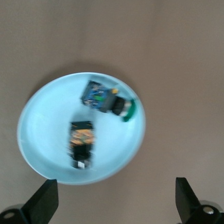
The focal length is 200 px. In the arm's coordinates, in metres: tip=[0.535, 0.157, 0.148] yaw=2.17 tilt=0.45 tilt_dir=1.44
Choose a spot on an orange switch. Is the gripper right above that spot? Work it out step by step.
Orange switch: pixel (81, 144)
Spot straight below the gripper: (87, 110)
Offset right in the image ≈ -0.018 m
Offset up in the image ≈ -0.041 m
Image right, in the arm's axes = (cos(yaw), sin(yaw)) = (cos(2.17), sin(2.17)) = (-0.564, 0.826)
Image up, in the arm's axes = (-sin(yaw), cos(yaw)) = (-0.826, -0.564)
Move = offset right × image right + offset up × image up = -0.018 × (-0.564, 0.826) + (-0.041) × (-0.826, -0.564) = (0.044, 0.008) m
Goal = tip + move = (0.535, 0.157) + (0.044, 0.008) = (0.579, 0.165) m
Distance to move = √(0.044² + 0.008²) = 0.045 m
Lined up (within 0.02 m)? 0.045 ≥ 0.02, so no
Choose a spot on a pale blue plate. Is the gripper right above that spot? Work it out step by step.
Pale blue plate: pixel (46, 130)
Spot straight below the gripper: (87, 110)
Offset right in the image ≈ -0.063 m
Offset up in the image ≈ -0.022 m
Image right, in the arm's axes = (cos(yaw), sin(yaw)) = (cos(2.17), sin(2.17)) = (-0.564, 0.826)
Image up, in the arm's axes = (-sin(yaw), cos(yaw)) = (-0.826, -0.564)
Move = offset right × image right + offset up × image up = -0.063 × (-0.564, 0.826) + (-0.022) × (-0.826, -0.564) = (0.054, -0.040) m
Goal = tip + move = (0.535, 0.157) + (0.054, -0.040) = (0.589, 0.117) m
Distance to move = √(0.054² + (-0.040)²) = 0.067 m
Lined up (within 0.02 m)? 0.067 ≥ 0.02, so no
